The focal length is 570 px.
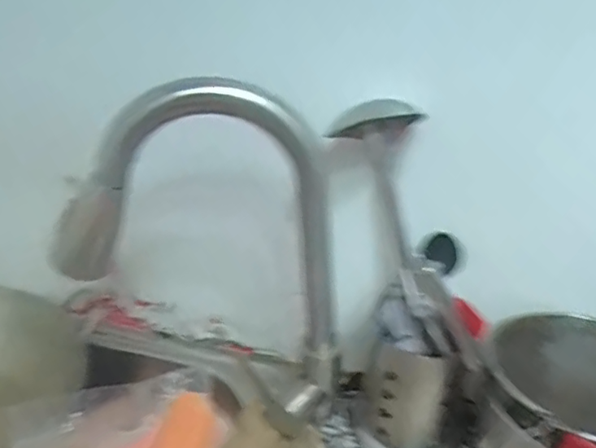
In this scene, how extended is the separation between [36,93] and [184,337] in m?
0.38

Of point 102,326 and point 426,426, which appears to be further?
point 102,326

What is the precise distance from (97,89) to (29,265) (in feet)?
1.24

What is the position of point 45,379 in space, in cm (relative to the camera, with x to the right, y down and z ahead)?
(-32.1, 19.8, 71.9)

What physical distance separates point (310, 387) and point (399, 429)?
0.314 ft

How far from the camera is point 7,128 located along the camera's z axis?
0.48 meters

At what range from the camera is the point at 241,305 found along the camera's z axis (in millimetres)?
752

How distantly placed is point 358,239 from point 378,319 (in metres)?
0.09

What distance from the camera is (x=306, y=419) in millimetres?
577

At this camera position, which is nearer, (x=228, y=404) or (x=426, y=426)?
(x=426, y=426)

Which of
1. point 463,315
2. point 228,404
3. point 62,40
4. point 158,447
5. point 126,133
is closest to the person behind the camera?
point 158,447

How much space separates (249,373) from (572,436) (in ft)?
1.26

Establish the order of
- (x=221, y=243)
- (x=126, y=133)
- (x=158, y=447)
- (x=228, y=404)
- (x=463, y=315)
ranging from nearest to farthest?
(x=158, y=447)
(x=126, y=133)
(x=463, y=315)
(x=228, y=404)
(x=221, y=243)

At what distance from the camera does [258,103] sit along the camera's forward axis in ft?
1.43

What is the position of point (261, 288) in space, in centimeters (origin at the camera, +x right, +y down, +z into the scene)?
(-4.8, 8.5, 74.1)

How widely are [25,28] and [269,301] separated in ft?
1.61

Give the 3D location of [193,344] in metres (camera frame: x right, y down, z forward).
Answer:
(-0.134, 0.154, 0.724)

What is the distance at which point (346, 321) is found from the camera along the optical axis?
62.1cm

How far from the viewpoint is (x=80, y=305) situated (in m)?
0.72

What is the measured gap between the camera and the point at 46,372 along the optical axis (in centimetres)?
72.1

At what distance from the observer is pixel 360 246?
589 mm

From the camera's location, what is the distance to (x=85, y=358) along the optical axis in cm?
72.4
